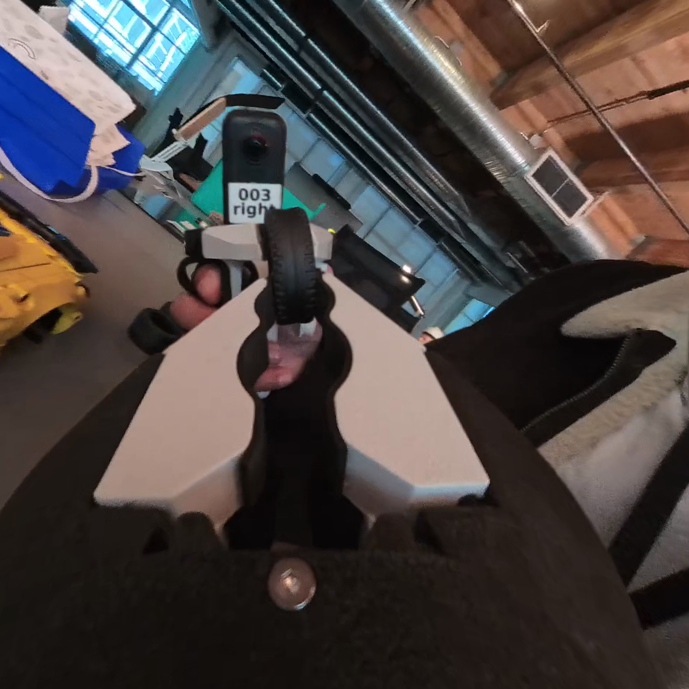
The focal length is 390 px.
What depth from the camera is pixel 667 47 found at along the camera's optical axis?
2765 mm

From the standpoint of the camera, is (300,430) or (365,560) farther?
(300,430)

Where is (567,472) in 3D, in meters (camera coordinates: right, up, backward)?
(0.161, -0.093, -0.320)

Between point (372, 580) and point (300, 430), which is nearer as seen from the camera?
point (372, 580)

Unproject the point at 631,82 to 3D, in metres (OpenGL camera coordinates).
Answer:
(2.199, 2.063, -3.156)

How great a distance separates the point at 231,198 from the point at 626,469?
0.33m

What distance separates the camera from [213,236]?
17.4cm

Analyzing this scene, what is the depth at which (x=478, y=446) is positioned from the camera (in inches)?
3.05

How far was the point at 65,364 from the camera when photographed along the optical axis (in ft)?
0.72

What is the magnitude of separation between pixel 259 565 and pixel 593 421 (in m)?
0.33

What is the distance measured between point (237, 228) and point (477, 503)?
0.14 metres

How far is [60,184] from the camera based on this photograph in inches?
15.94

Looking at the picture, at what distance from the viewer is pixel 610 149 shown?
12.747ft

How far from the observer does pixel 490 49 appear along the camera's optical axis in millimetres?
3719

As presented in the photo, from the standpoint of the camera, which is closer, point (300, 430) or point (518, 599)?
point (518, 599)

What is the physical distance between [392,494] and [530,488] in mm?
23

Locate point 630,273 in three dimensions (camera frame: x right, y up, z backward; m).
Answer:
(0.258, 0.068, -0.389)

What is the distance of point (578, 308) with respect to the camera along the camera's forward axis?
383mm

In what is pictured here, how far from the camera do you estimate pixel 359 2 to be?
2907 millimetres

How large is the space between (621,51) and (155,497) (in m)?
3.60

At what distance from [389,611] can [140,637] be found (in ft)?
0.10
